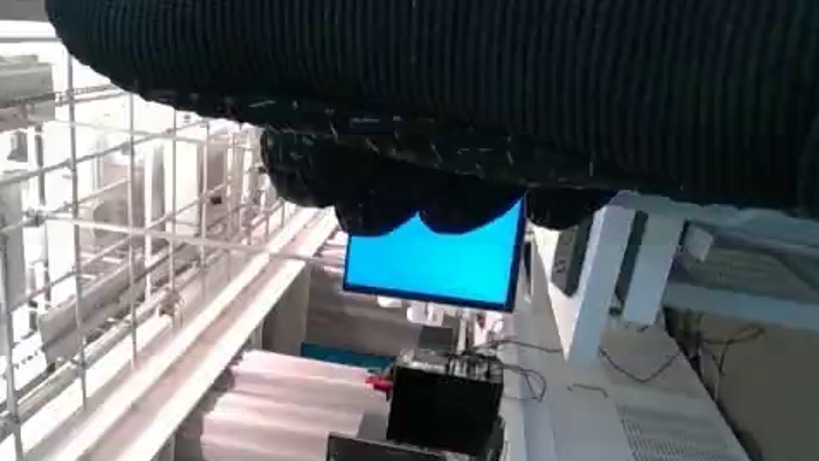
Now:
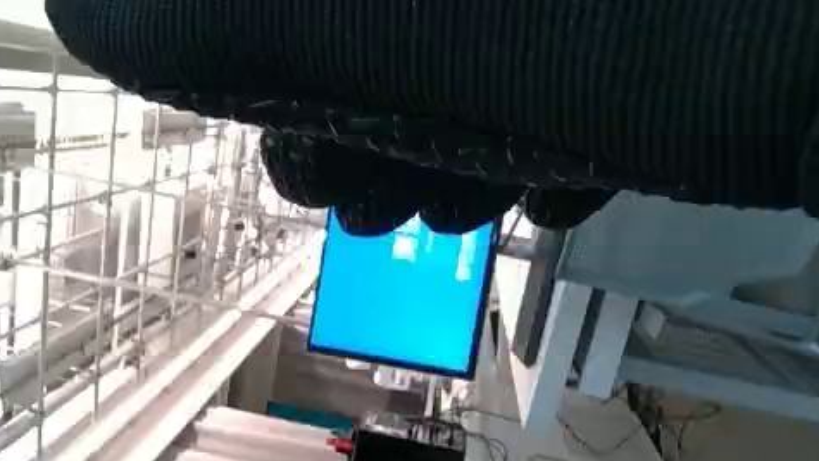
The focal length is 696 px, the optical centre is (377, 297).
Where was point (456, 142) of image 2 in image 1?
on the gripper
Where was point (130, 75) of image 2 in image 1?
on the gripper
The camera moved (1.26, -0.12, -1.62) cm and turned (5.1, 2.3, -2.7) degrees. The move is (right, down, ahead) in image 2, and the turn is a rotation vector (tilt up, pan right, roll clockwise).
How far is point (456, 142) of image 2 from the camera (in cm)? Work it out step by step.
In image 1: it moves with the camera, so can't triangulate
Depth by eye ≈ 6.6 cm
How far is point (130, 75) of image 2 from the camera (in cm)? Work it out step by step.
In image 1: it moves with the camera, so can't triangulate
Depth by eye ≈ 7.3 cm
